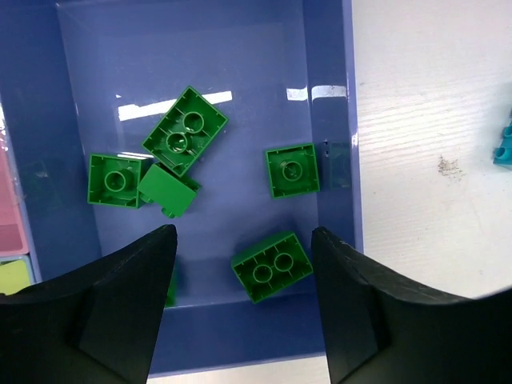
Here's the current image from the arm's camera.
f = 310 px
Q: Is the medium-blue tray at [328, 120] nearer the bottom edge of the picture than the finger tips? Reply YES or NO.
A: NO
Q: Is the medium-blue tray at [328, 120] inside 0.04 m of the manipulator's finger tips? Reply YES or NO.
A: NO
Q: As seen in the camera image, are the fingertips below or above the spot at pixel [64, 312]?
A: above
